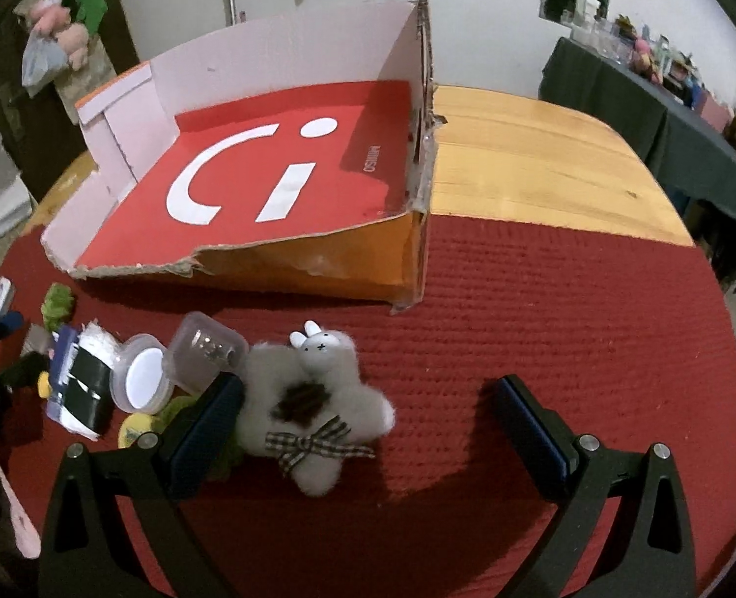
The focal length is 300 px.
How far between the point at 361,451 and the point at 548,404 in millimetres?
78

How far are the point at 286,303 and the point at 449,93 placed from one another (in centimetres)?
29.9

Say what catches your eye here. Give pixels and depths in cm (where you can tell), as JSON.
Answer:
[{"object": "clear plastic case", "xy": [207, 353]}, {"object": "red floor", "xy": [251, 183], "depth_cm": 19.2}, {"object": "white fluffy bunny toy", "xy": [315, 404], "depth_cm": 10.3}, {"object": "round lidded jar", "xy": [141, 380], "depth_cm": 11.7}]

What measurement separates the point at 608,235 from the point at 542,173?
0.237ft

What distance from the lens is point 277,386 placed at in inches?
4.18

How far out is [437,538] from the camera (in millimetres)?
83

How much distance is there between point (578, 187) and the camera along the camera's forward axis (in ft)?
0.597

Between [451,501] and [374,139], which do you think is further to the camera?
[374,139]

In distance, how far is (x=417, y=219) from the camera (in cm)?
8.9

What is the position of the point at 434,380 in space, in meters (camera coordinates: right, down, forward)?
(0.026, 0.033, 0.116)

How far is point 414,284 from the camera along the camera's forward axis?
0.120m

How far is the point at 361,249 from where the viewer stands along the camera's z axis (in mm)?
95

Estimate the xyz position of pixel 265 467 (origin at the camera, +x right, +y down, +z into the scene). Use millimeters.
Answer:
(-40, 66, 101)

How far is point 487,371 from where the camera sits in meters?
0.116

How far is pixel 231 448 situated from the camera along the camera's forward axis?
0.321ft

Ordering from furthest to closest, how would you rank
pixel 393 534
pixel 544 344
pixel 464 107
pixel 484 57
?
pixel 484 57 → pixel 464 107 → pixel 544 344 → pixel 393 534

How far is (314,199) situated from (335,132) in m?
0.089

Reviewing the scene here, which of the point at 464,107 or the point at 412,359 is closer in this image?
the point at 412,359
